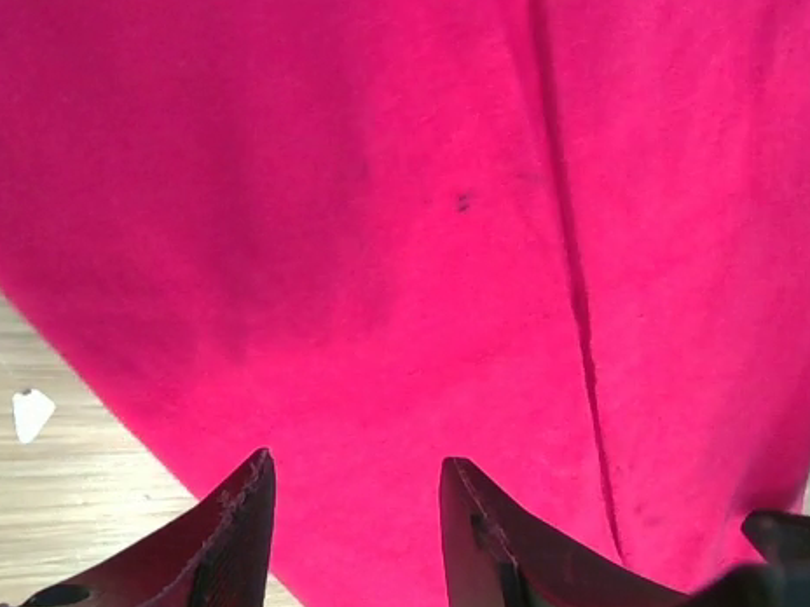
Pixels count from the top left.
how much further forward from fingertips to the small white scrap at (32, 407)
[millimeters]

20 millimeters

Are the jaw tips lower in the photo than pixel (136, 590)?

no

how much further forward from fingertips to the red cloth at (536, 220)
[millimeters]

61 millimeters

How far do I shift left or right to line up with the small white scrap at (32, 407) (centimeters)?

left 7.9 centimeters

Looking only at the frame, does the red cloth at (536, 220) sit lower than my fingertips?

no

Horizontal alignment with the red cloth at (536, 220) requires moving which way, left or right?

right

